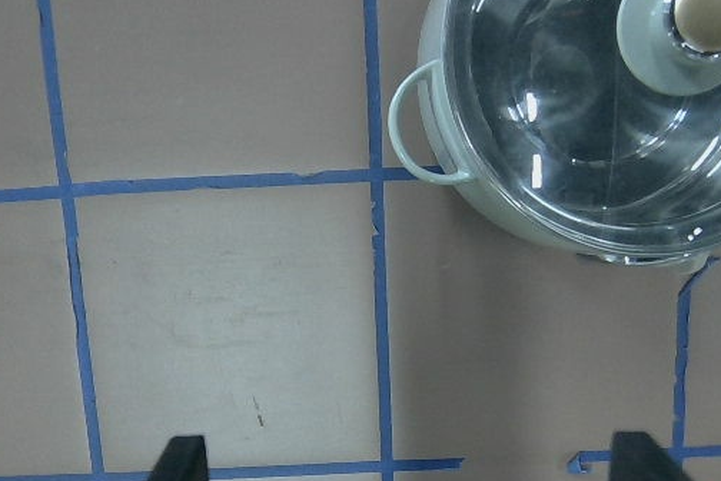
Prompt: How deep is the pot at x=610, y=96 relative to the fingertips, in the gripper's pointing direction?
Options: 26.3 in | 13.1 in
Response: 13.1 in

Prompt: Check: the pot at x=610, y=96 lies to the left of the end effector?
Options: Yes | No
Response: No

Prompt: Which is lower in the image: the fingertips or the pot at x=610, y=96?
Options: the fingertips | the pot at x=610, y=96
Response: the fingertips

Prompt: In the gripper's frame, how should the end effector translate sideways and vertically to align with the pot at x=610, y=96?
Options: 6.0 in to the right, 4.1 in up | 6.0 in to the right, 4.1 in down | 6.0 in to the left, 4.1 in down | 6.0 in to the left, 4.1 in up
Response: 6.0 in to the right, 4.1 in up

